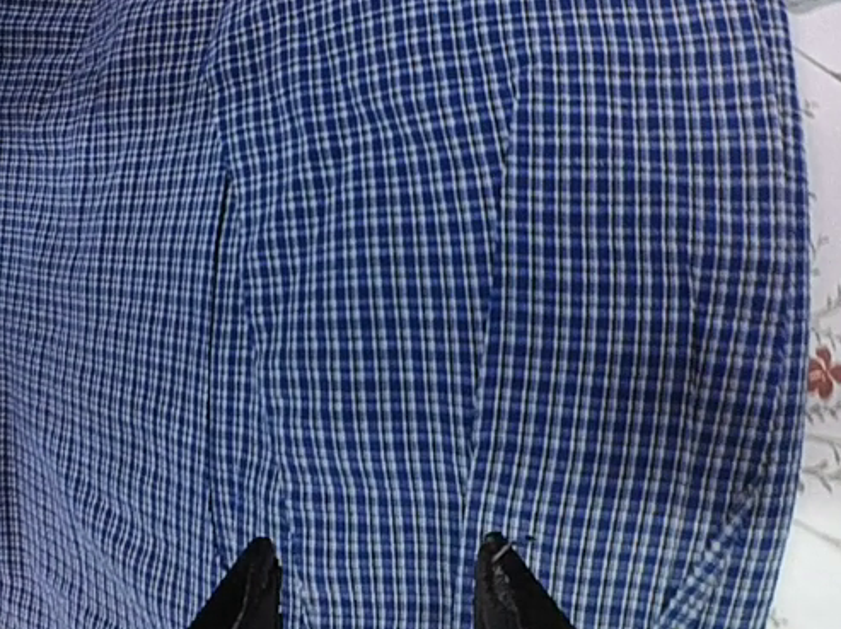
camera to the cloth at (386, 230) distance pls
About 17.1 cm
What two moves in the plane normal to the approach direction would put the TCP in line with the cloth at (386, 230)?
Right: 0.4 cm, then up: 2.3 cm
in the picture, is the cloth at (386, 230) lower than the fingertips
No
